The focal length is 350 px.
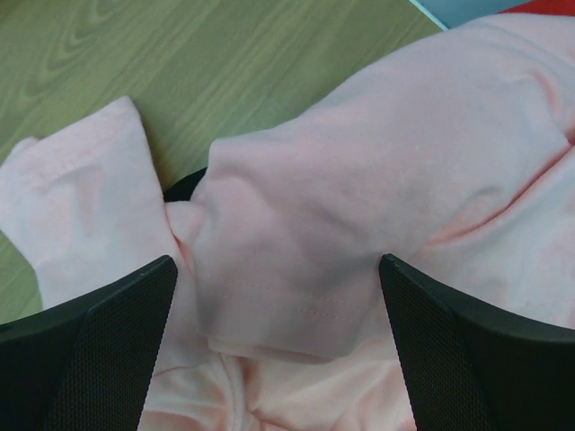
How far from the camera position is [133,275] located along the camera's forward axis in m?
0.123

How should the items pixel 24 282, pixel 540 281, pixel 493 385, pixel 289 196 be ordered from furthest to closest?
pixel 24 282 → pixel 540 281 → pixel 289 196 → pixel 493 385

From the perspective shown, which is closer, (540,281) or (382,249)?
(382,249)

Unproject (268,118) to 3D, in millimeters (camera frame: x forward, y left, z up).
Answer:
(242, 15, 68)

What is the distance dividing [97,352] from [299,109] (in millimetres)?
195

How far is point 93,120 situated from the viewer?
0.225 metres

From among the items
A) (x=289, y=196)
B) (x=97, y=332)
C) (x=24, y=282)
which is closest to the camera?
(x=97, y=332)

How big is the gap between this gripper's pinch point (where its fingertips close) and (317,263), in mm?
18

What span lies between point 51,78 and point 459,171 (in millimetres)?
258

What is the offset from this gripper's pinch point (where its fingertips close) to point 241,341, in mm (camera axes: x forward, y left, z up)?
(2, 15, -34)

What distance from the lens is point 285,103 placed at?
242 millimetres

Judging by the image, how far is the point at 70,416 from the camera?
81 mm

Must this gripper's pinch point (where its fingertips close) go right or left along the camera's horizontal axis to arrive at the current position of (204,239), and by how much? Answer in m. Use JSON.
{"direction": "left", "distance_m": 0.030}

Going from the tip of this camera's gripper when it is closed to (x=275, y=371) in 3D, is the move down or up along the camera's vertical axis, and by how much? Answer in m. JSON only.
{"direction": "down", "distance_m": 0.058}

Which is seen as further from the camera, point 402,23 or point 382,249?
point 402,23

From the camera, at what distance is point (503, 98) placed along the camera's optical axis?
16.3cm

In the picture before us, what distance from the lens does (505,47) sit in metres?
0.169

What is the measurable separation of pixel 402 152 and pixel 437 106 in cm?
3.0

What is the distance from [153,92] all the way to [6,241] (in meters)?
0.139

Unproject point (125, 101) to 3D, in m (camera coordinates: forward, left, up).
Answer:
(0.229, 0.108, 0.076)

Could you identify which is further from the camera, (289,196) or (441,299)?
(289,196)

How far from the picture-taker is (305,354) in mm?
156

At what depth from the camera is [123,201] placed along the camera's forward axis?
0.197m

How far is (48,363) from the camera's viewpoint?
0.073m

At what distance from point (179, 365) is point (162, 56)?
19.8cm

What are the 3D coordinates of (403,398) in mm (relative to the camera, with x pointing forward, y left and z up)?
(192, -63, -99)

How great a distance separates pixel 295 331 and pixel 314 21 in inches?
8.17
